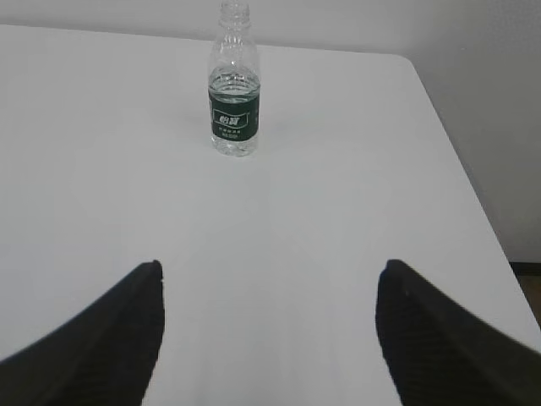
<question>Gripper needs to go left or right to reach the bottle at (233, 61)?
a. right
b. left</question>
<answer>b</answer>
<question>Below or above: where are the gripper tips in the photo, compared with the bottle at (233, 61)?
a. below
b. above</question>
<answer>a</answer>
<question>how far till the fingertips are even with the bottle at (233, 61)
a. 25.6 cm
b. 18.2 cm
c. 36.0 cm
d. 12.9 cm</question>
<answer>c</answer>
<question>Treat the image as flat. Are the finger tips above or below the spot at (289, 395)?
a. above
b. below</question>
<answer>a</answer>
